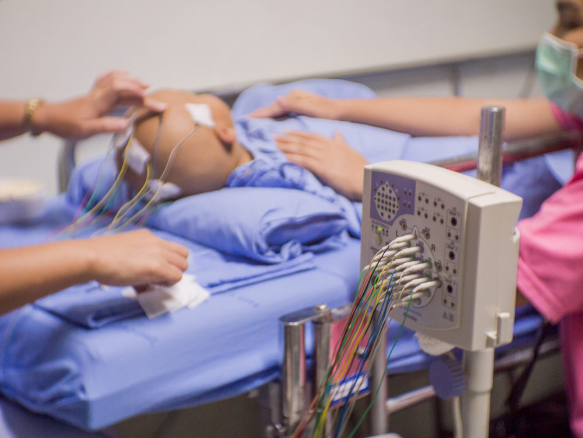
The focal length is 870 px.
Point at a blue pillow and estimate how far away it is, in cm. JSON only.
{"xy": [256, 222], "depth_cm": 143.3}
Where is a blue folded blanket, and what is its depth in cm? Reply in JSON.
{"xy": [200, 266], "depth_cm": 142.5}
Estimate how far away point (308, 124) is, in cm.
156.8
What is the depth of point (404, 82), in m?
1.99
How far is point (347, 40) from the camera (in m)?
1.88
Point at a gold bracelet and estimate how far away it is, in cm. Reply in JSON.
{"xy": [30, 114], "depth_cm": 148.1}
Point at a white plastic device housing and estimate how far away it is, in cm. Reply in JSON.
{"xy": [449, 246], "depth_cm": 107.0}
